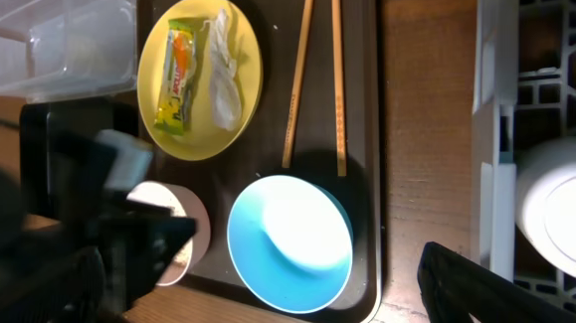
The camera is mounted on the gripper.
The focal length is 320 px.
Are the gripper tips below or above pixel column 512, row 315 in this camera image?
In the camera image, the gripper tips are above pixel column 512, row 315.
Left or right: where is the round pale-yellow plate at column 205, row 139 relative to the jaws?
The answer is left.
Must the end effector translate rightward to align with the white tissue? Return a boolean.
False
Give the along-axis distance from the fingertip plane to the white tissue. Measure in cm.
I'd say 26.1 cm.
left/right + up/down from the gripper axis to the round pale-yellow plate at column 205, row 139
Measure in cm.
The gripper should go 5.9 cm to the left and 7.0 cm down.
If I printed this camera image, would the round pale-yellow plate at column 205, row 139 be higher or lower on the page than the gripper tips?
In the camera image, the round pale-yellow plate at column 205, row 139 appears higher than the gripper tips.
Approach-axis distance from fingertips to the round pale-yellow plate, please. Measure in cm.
About 27.9 cm.
